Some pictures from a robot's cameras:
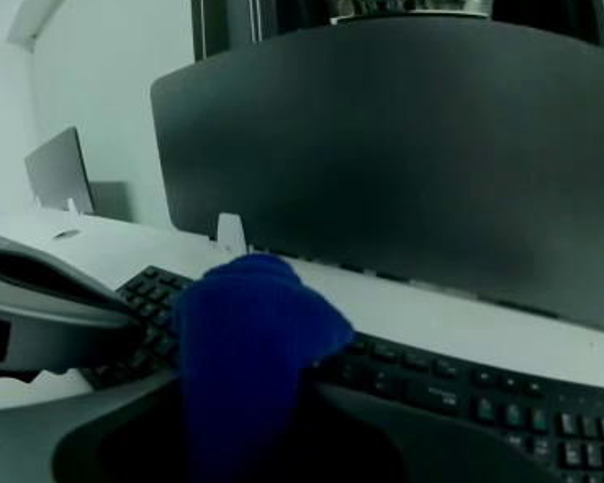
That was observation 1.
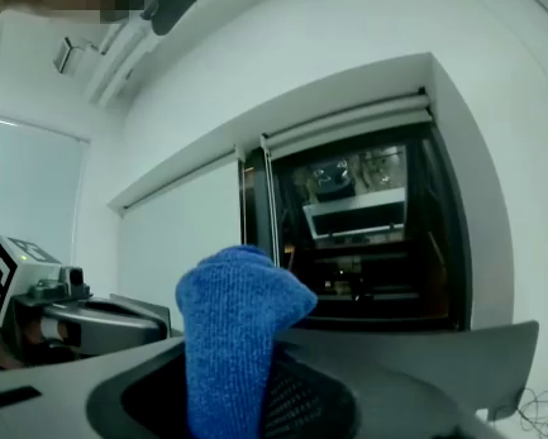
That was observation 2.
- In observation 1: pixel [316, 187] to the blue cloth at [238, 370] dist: 220 millimetres
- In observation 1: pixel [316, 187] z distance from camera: 262 millimetres
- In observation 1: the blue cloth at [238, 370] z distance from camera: 66 millimetres
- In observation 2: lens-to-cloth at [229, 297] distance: 70 millimetres
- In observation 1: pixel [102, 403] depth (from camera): 47 millimetres
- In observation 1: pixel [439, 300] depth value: 262 millimetres
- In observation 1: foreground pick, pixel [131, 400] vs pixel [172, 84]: pixel [131, 400]
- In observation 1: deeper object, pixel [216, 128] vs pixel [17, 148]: pixel [17, 148]
